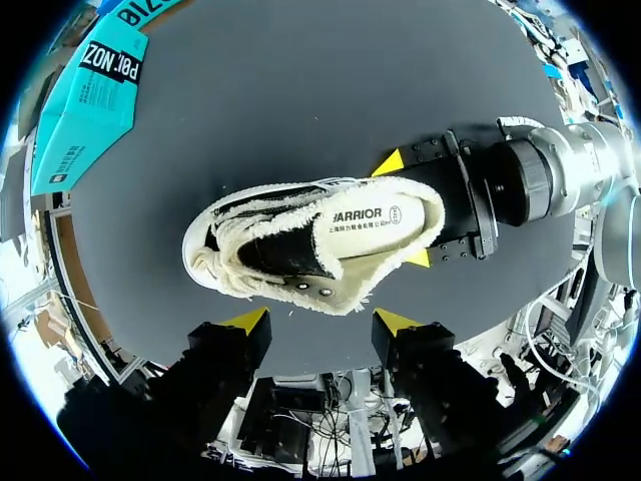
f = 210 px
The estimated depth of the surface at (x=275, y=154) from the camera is 20.8 centimeters.
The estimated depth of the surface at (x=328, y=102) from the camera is 19.5 centimeters.
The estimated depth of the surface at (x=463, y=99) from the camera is 18.4 centimeters.
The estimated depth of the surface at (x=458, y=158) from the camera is 16.9 centimeters.
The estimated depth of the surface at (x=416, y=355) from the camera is 6.6 centimeters.
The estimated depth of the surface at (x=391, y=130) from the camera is 19.9 centimeters.
